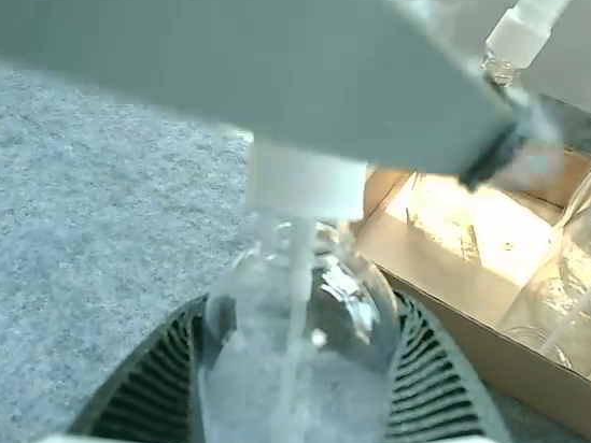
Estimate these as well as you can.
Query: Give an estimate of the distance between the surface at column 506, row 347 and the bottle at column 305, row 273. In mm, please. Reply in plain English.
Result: Straight-line distance, the surface at column 506, row 347 to the bottle at column 305, row 273: 143 mm.
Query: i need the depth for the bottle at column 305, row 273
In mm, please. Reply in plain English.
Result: The distance from the camera to the bottle at column 305, row 273 is 92 mm.
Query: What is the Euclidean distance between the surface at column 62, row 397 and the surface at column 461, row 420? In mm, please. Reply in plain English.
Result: The 3D distance between the surface at column 62, row 397 and the surface at column 461, row 420 comes to 180 mm.
